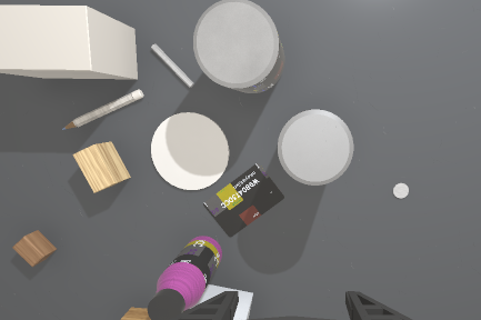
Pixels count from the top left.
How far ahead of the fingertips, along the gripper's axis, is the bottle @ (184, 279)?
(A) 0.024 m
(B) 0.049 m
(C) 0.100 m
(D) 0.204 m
(D)
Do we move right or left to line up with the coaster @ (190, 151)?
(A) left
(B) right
(A)
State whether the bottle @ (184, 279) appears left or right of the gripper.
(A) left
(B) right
(A)
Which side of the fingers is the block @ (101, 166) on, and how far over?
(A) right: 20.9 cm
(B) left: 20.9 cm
(B)
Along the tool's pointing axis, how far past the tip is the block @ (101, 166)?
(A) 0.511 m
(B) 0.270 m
(B)
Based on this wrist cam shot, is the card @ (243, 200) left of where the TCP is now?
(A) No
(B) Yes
(B)
